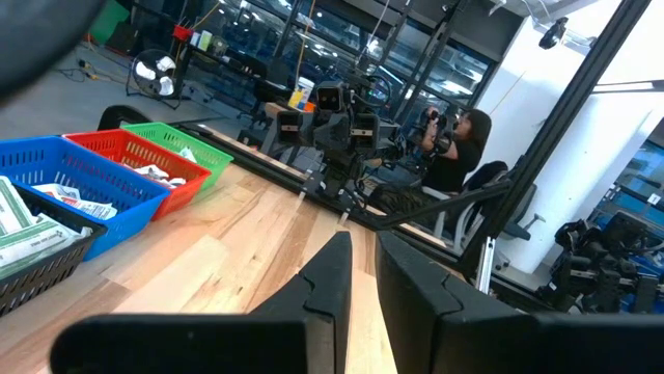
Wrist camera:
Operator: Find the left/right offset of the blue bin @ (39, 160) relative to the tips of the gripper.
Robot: 0.345m left to line up with the blue bin @ (39, 160).
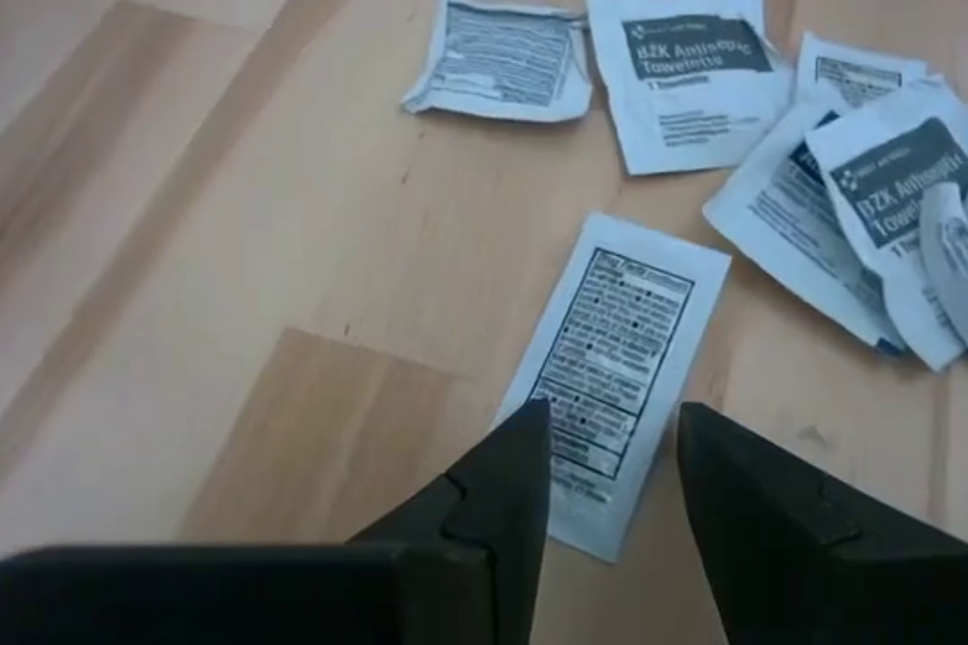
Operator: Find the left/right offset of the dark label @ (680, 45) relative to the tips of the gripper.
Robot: 0.019m right to line up with the dark label @ (680, 45).
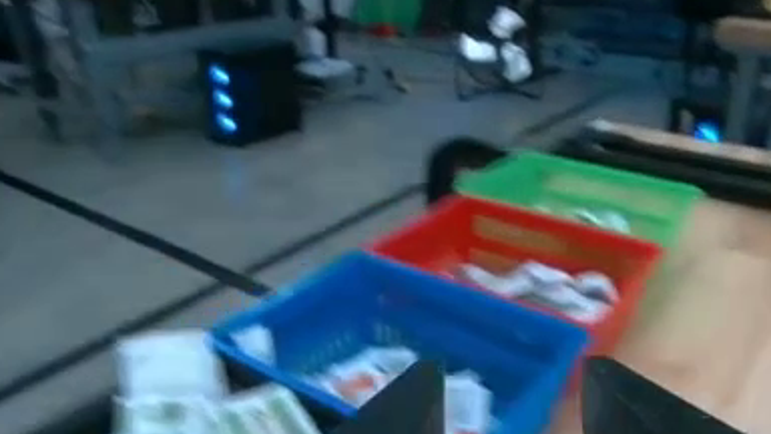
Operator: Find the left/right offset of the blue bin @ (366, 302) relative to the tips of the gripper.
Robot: 0.065m left to line up with the blue bin @ (366, 302).
